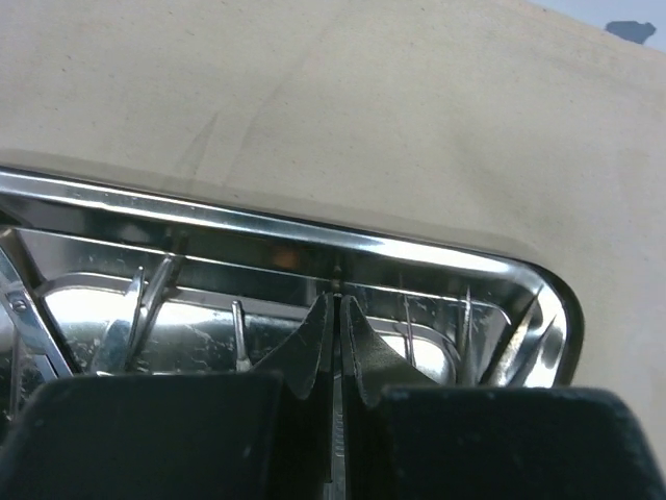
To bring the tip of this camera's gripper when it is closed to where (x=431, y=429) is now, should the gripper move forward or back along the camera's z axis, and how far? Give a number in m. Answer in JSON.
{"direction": "back", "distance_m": 0.118}

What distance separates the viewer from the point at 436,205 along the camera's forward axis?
151 mm

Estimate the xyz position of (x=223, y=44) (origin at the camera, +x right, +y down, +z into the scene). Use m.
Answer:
(-0.039, -0.070, 0.134)

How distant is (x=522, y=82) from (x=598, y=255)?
7.4 centimetres

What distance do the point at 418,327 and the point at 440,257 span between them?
3.0 cm

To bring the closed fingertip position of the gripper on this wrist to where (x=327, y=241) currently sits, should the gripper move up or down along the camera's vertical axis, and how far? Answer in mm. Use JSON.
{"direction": "up", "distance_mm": 23}

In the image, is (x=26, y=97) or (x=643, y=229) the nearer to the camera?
(x=26, y=97)

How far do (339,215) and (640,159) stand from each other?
117 mm

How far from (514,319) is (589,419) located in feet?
0.454

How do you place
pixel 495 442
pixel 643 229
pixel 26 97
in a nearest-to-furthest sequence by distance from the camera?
pixel 495 442
pixel 26 97
pixel 643 229

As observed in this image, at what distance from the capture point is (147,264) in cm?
14.6

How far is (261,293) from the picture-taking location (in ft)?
0.497

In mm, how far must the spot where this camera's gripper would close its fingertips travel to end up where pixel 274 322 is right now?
25

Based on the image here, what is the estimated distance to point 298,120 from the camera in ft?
0.462

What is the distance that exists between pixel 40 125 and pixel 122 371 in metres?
0.088

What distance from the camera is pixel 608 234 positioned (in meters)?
0.159

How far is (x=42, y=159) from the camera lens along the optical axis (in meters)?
0.136

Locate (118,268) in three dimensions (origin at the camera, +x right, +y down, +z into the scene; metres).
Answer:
(-0.080, 0.004, 0.146)

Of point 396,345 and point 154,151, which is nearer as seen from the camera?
point 154,151

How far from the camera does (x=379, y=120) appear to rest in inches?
5.63

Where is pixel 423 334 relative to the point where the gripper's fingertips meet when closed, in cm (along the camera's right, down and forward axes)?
(3.3, 1.3, 1.0)

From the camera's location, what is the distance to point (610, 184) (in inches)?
6.11

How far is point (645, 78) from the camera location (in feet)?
0.485

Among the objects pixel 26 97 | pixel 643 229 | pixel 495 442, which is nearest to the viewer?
pixel 495 442

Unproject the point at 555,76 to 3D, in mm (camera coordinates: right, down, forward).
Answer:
(77, -64, 145)

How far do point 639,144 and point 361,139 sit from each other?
106mm
